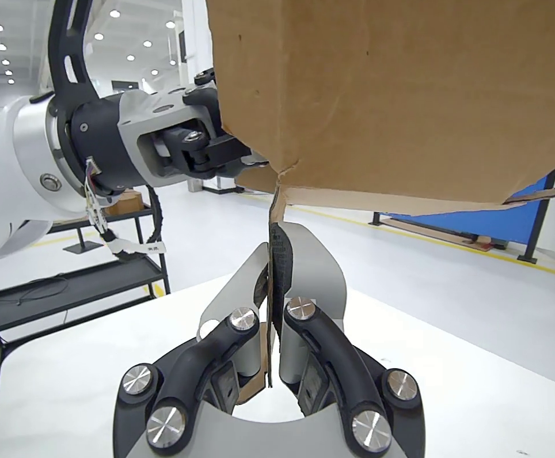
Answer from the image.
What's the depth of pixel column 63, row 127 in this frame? Depth: 5.9 inches.
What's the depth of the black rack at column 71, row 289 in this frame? Depth: 41.9 inches.
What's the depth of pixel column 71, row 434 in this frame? Depth: 11.4 inches.
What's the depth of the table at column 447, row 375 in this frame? Depth: 14.2 inches.
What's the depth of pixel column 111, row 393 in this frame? Depth: 13.5 inches.
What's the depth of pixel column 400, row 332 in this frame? Depth: 17.6 inches.
